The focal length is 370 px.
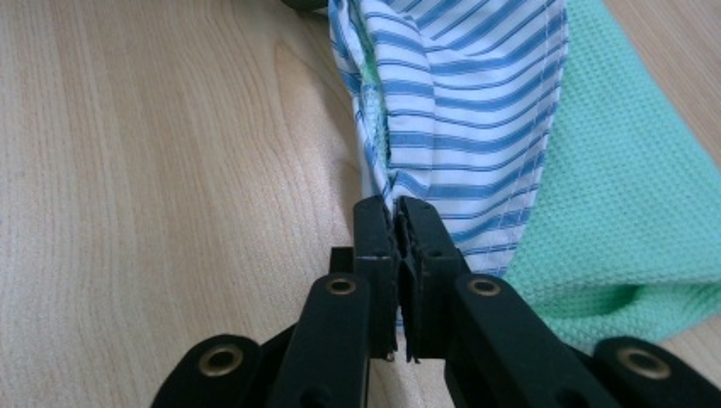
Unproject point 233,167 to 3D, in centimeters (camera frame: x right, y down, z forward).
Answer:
(-4.3, -1.2, 12.5)

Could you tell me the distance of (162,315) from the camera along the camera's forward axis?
0.10 metres

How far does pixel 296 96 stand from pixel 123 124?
60mm

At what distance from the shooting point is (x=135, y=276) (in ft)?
0.35

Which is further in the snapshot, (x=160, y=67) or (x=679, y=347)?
(x=160, y=67)

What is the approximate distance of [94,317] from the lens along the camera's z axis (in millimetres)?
102

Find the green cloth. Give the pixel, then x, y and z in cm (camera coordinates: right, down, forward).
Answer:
(630, 196), at (9.3, -0.2, 12.7)

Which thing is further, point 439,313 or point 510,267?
point 510,267

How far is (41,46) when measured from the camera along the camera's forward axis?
131 mm

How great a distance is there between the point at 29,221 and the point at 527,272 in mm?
144

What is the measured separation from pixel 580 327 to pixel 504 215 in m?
0.04

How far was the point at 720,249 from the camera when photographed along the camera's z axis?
119 millimetres

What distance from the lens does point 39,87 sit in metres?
0.12

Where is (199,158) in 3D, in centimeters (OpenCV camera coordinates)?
(-5.4, -1.5, 12.4)

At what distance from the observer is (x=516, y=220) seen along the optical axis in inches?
4.03

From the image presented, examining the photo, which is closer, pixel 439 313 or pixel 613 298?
pixel 439 313

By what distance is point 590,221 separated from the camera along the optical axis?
0.12 m

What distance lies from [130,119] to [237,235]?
0.185 ft
